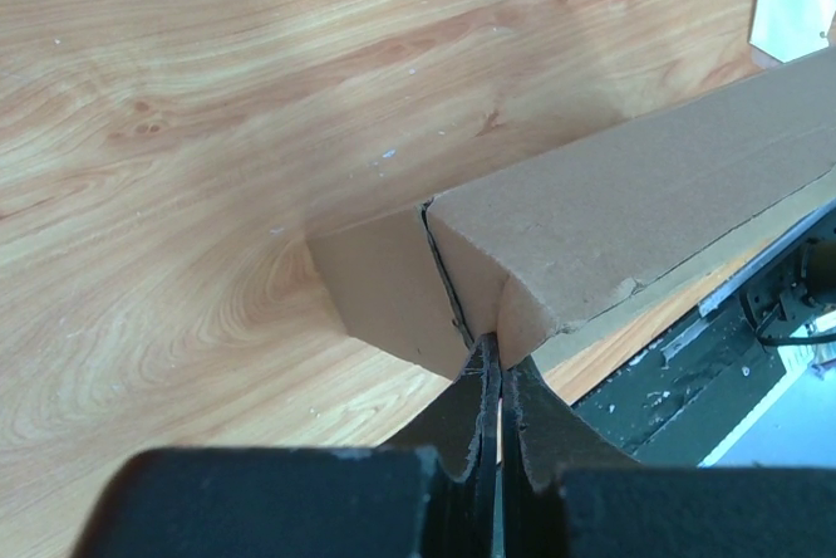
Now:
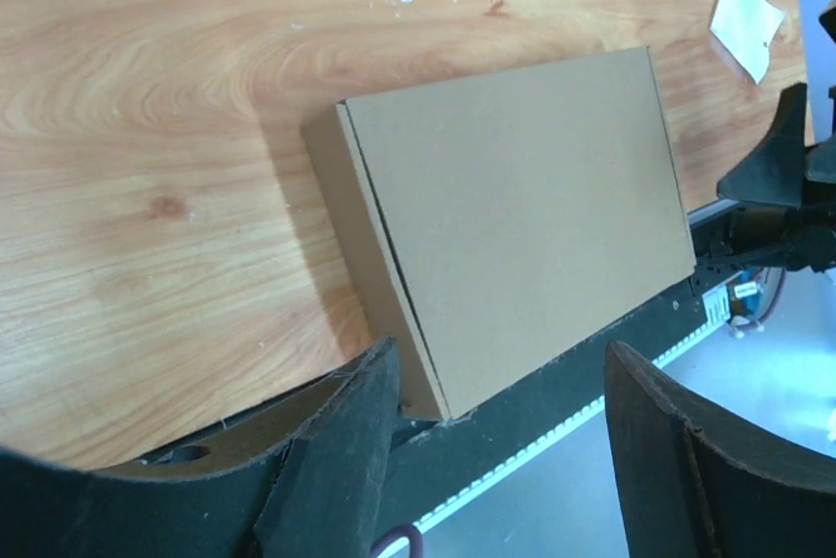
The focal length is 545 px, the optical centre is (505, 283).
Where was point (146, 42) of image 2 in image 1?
[130, 306]
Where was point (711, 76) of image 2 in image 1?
hidden
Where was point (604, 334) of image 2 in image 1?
[667, 428]
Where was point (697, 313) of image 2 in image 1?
[773, 368]
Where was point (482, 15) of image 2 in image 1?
[476, 136]
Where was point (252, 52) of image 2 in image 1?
[237, 274]
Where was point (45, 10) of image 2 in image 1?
[30, 314]
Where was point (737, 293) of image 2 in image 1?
[819, 326]
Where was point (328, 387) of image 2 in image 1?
on the gripper
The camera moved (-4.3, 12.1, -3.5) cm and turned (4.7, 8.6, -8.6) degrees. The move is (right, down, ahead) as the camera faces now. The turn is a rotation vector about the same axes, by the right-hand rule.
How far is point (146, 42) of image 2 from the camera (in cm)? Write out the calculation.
Same point in image 1: (130, 306)
Lens distortion: small
Without the rotation = (130, 306) rotated by (-4.7, -8.6, 8.6) degrees = (-9, 286)
Disparity in y = 286 − 42 = 244 px
Pixels from centre = 286 − 283 = 3 px
Depth = (focal length × move down − pixels from centre × move ahead) / disparity = (545 × 12.1 − 3 × (-3.5)) / 244 = (6594.5 − (-10.5)) / 244 = 6605 / 244 = 27.1 cm
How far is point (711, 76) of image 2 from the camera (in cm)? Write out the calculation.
Same point in image 1: hidden, so can't triangulate
Depth by eye ≈ 56.9 cm
